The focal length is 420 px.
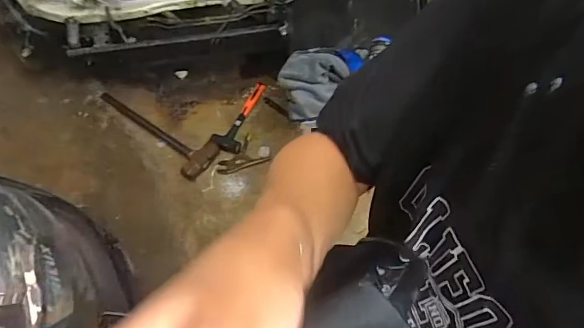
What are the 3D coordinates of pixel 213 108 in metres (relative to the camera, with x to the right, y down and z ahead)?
(-0.327, -0.232, 1.746)

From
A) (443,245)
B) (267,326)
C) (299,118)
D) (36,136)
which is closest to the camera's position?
(267,326)

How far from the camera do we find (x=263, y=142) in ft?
5.500

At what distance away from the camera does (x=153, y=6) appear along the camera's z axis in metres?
1.399

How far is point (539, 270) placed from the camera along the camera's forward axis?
0.223 metres

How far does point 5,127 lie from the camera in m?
1.690

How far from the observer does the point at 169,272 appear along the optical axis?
1.440 meters

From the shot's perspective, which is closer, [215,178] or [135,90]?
[215,178]

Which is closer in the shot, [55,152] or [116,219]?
[116,219]

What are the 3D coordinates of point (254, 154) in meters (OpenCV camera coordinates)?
(-0.147, -0.036, 1.650)

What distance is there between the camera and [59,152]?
70.25 inches

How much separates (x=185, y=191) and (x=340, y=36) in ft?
2.688

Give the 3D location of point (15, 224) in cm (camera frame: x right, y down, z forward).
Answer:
(-31.7, 7.0, 48.1)

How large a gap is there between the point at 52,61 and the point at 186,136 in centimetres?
56.6

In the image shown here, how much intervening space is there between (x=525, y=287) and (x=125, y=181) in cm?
153.2

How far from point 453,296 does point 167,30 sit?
5.298 feet

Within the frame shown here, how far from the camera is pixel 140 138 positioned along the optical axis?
1665 millimetres

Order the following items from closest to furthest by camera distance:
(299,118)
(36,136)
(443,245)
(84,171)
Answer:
1. (443,245)
2. (299,118)
3. (84,171)
4. (36,136)

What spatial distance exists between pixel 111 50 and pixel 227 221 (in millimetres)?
716

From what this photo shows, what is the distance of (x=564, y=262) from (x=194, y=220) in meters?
1.432

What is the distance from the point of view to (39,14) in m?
1.374

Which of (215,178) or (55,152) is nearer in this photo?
(215,178)

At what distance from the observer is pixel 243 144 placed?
167.3 cm
